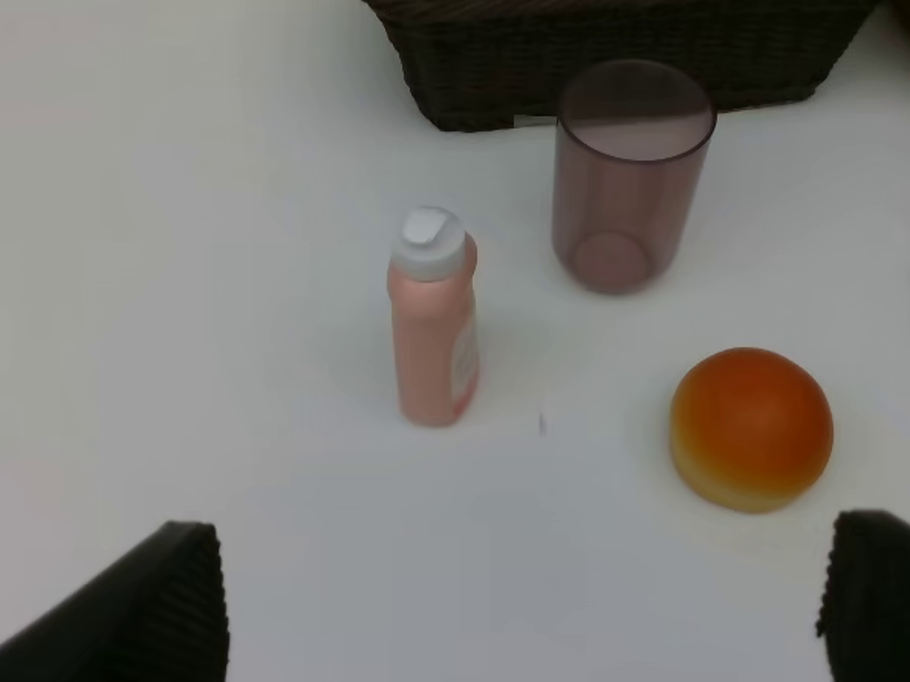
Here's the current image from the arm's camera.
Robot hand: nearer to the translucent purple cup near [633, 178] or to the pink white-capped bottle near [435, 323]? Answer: The pink white-capped bottle.
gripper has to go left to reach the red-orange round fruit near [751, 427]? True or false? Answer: False.
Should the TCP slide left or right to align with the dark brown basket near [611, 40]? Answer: Right.
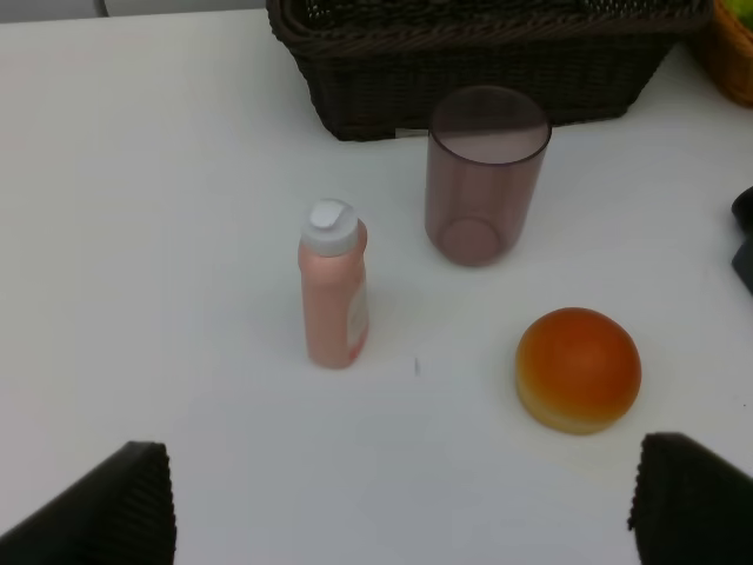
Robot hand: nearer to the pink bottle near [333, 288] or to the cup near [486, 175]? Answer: The pink bottle.
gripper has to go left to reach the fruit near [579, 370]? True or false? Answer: False.
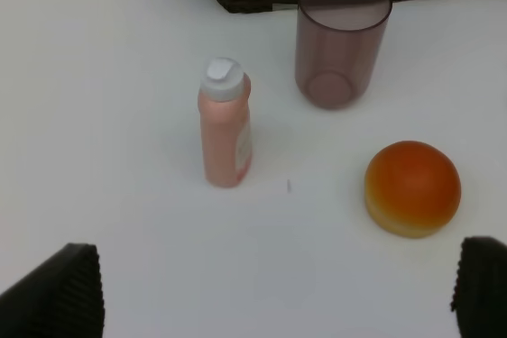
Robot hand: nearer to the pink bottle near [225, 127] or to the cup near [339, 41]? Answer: The pink bottle.
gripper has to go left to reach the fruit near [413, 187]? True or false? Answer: False.
